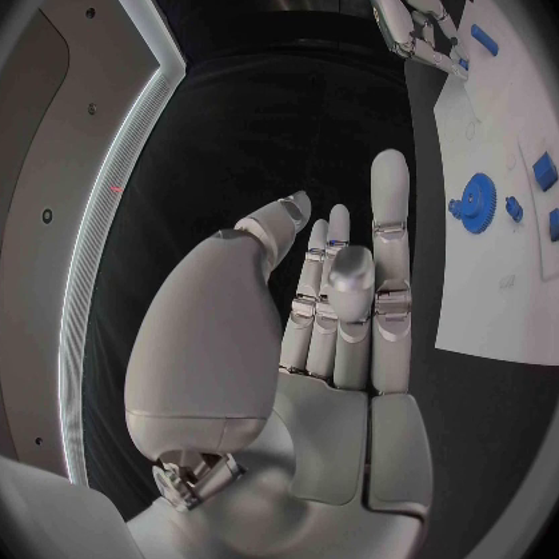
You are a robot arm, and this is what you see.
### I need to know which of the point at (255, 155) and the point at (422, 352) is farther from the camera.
the point at (255, 155)

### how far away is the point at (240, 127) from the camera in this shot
751 millimetres

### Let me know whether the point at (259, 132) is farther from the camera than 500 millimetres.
yes

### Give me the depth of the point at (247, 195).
688 millimetres

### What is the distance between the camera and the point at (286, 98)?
717 millimetres

